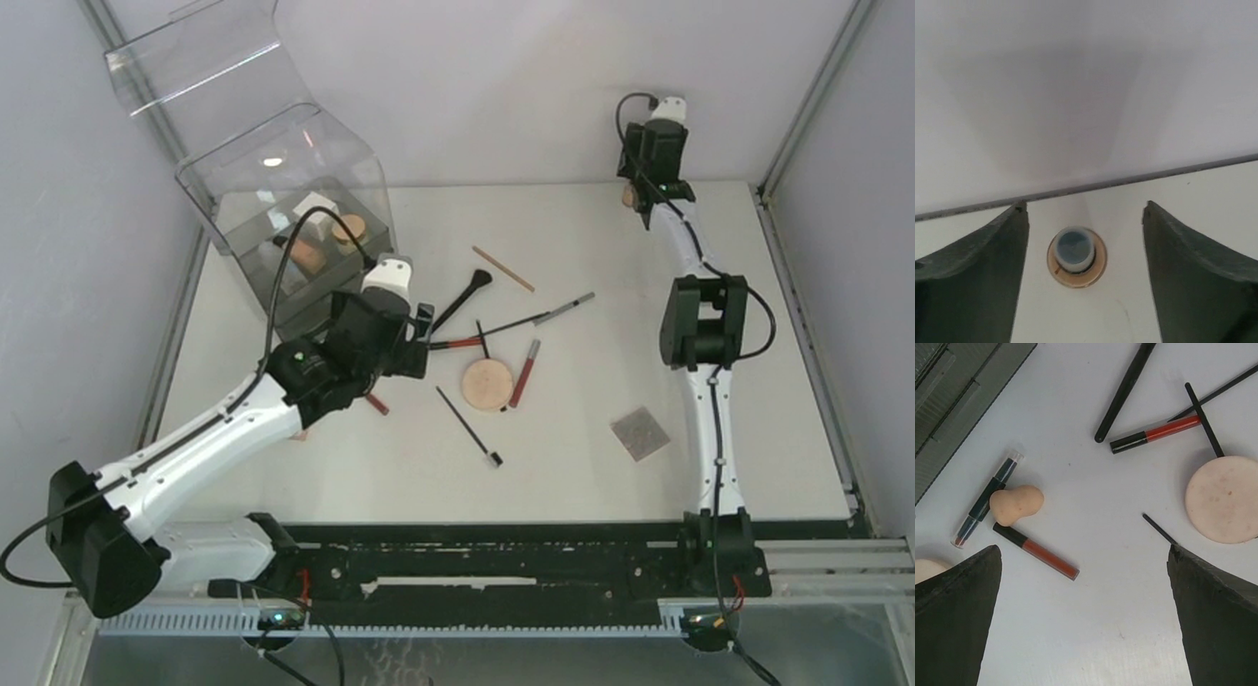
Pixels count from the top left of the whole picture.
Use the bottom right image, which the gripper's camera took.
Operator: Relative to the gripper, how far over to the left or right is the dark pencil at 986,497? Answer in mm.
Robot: Just about 106mm left.
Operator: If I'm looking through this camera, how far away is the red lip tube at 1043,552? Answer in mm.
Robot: Around 325mm.
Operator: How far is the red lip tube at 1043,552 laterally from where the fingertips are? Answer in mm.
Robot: Estimate: 44mm left.
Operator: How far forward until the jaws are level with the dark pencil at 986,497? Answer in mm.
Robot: Something like 145mm.
